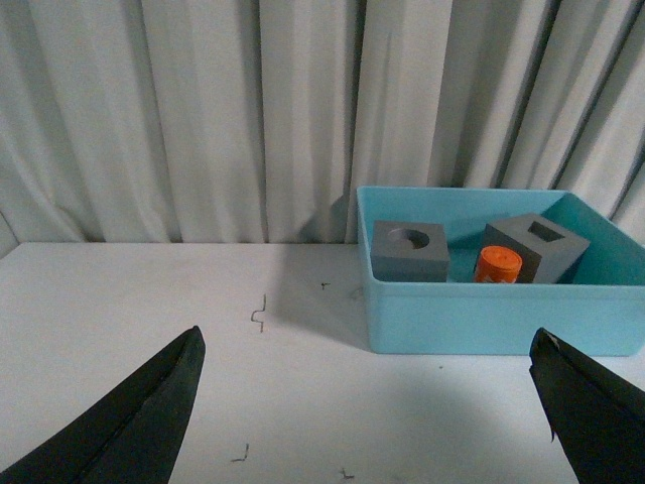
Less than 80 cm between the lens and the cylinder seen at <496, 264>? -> yes
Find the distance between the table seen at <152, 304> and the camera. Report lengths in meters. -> approx. 0.509 m
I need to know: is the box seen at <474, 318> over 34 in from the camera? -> no
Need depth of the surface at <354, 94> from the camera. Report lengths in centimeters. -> approx. 50.5 cm
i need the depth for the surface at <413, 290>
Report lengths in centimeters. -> approx. 38.0 cm
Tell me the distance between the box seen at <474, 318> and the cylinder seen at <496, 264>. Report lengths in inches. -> approx. 3.2 in
